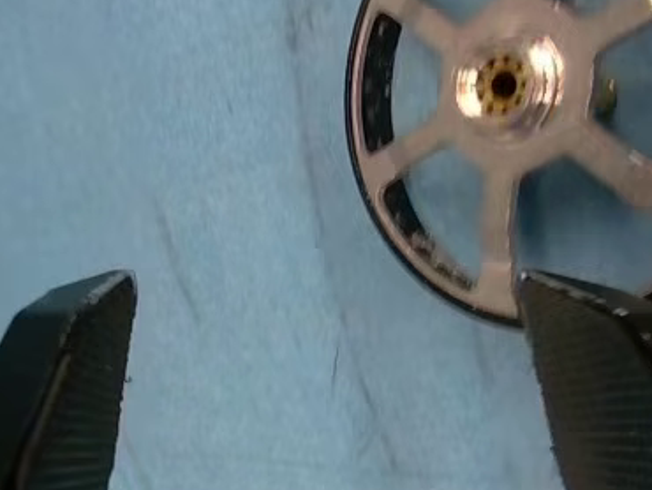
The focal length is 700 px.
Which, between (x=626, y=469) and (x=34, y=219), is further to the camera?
(x=34, y=219)

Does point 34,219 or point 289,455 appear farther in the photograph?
point 34,219

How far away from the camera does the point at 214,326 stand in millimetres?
208

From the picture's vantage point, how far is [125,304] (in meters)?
0.101

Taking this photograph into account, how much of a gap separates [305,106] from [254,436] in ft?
0.330

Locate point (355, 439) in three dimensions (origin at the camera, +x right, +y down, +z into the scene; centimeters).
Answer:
(0.8, 5.3, 18.9)

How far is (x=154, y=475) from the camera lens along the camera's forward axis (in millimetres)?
240

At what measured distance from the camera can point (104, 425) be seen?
0.284 ft

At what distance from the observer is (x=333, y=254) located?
0.588 ft

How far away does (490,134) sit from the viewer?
0.403 feet

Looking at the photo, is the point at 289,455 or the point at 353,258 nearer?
the point at 353,258

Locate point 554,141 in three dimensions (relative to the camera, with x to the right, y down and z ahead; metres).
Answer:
(0.037, -0.017, 0.115)

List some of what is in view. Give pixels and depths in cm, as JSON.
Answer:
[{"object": "spoked rotor", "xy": [580, 64], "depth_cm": 11.0}]

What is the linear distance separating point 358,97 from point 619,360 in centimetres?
8.6

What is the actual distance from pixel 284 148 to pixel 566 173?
0.070m

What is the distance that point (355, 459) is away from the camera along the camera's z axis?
19.1 centimetres

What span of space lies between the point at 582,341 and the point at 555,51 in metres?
0.047

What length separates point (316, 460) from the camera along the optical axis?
19.8 cm
